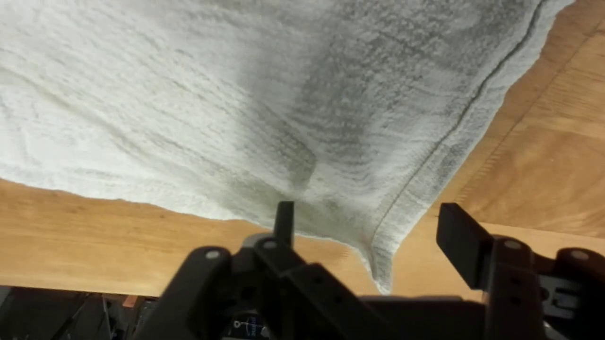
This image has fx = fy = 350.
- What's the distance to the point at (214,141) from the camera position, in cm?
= 16.5
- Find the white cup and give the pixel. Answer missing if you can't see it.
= missing
